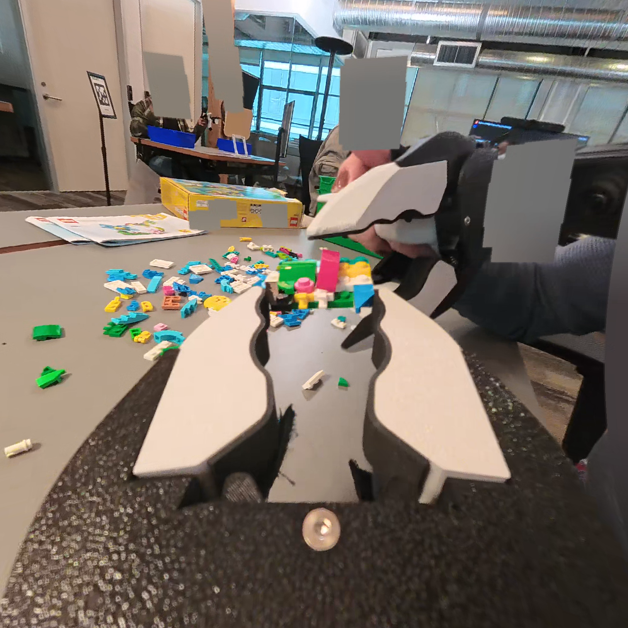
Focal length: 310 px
- How far from the camera would you say the pink brick at pixel (x=328, y=267) is (inches)? A rough figure will do.
- That's 5 in.
- Is point (x=218, y=426) set back farther from the camera than the grey table at pixel (x=27, y=383)? Reply YES or NO.
- NO.
- Can you tell me which is farther away, the booklet at pixel (x=115, y=227) or the small multicoloured lego build at pixel (x=308, y=287)?
- I think the booklet.
- camera to point (x=16, y=355) distance pls
Use inches. A rough figure will do.
- Maybe 9 in.
- the camera and point (x=135, y=477) more than 4 in apart? Reply YES or NO.
- NO.
- So how far away from us is point (x=15, y=62) in this picture (inches)? A rough figure will do.
- 112 in from the camera.
- I'm trying to figure out if point (x=594, y=491) or point (x=469, y=45) is closer to the camera. Which?
- Point (x=594, y=491) is in front.
